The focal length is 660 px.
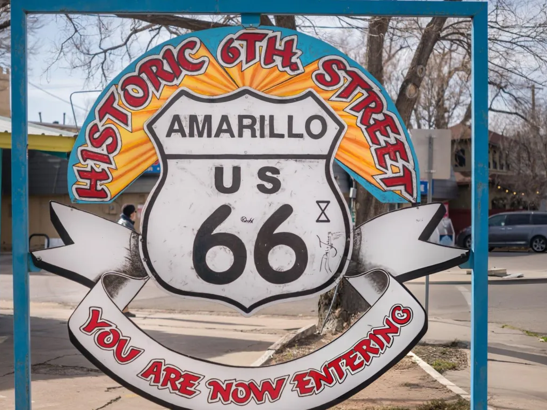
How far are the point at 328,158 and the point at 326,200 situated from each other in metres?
0.25

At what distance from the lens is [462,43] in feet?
33.2

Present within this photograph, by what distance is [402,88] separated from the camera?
883cm

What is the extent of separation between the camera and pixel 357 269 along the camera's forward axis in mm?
3850

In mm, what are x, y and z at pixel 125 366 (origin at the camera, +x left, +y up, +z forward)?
(841, -922, 3730)

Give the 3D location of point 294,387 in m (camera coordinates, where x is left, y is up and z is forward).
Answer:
(-0.12, -1.04, 3.77)

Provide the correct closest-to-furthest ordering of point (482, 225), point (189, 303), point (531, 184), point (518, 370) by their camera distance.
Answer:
1. point (482, 225)
2. point (518, 370)
3. point (189, 303)
4. point (531, 184)

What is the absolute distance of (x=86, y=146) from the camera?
3.82 m

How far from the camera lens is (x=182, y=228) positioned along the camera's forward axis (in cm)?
384

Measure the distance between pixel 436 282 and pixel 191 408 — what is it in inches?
542

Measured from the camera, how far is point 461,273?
1885cm

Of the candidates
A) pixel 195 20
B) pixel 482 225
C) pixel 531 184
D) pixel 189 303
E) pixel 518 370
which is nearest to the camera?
pixel 482 225

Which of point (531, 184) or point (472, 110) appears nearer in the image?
point (472, 110)

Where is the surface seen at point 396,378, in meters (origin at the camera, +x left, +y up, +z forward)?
(-1.22, -1.73, 6.56)

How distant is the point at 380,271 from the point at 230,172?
1049 mm

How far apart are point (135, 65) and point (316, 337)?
18.7 feet

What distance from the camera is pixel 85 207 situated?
29088mm

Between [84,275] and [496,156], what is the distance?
40.7 meters

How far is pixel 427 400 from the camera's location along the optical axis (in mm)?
5676

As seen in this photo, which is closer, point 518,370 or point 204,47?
point 204,47

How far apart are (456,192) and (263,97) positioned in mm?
36726

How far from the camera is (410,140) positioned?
3.84 metres
